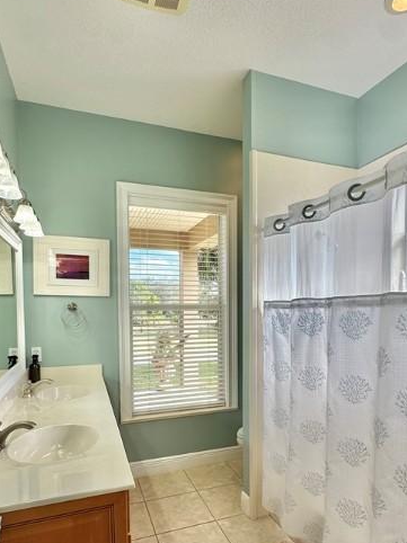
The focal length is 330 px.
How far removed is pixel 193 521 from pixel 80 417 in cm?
109

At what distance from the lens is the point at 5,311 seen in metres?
1.82

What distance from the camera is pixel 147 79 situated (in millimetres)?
2286

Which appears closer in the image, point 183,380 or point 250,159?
point 250,159

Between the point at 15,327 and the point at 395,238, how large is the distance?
205 cm

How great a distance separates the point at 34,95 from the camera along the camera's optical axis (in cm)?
248

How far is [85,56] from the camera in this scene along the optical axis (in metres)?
2.10

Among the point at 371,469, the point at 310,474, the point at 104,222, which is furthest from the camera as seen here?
the point at 104,222

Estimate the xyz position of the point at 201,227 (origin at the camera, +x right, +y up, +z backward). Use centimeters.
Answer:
(-1, 33, -288)

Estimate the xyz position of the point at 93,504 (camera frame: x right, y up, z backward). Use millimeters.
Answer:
(-323, -686, -879)

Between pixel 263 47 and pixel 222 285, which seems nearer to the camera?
pixel 263 47

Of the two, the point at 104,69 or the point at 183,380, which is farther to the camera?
the point at 183,380

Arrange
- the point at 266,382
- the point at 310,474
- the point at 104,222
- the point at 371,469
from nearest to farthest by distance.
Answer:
1. the point at 371,469
2. the point at 310,474
3. the point at 266,382
4. the point at 104,222

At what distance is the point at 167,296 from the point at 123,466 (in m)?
1.75

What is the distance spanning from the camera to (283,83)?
7.40ft

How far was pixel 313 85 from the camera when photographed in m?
2.32

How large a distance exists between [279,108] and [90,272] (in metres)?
1.66

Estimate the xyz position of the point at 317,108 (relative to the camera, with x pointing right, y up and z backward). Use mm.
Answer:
(740, 1005, -2331)

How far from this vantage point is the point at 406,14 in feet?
5.87

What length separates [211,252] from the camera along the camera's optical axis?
289cm

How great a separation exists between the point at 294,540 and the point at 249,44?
9.07 feet

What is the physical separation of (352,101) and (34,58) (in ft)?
6.48

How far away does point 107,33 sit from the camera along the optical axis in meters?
1.93
